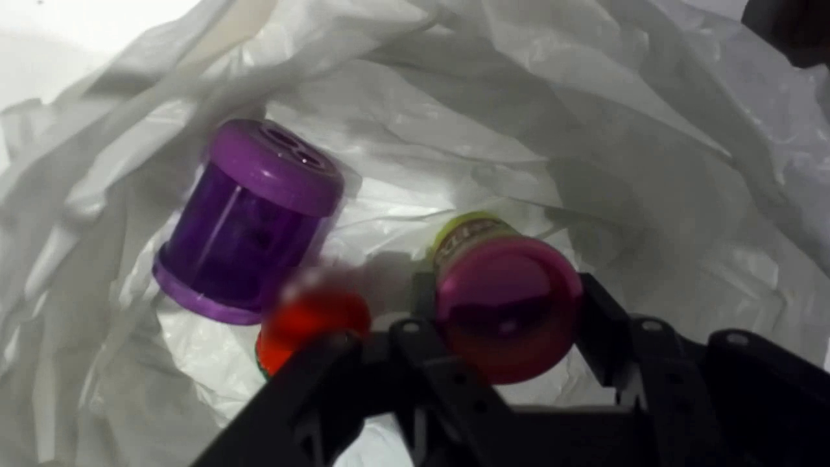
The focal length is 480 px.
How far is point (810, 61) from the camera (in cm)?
19.1
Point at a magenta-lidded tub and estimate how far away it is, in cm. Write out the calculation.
Location: (263, 200)
Endpoints: (206, 316), (293, 133)
Size in pixels = sqrt((293 - 206)**2 + (316 - 133)**2) = 203 px
Actual size ~ 6.9 cm
Distance from the camera = focal length * actual size / size in pixels = 480 * 6.9 / 203 = 16.3 cm
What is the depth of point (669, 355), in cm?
10.8
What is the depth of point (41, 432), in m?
0.162
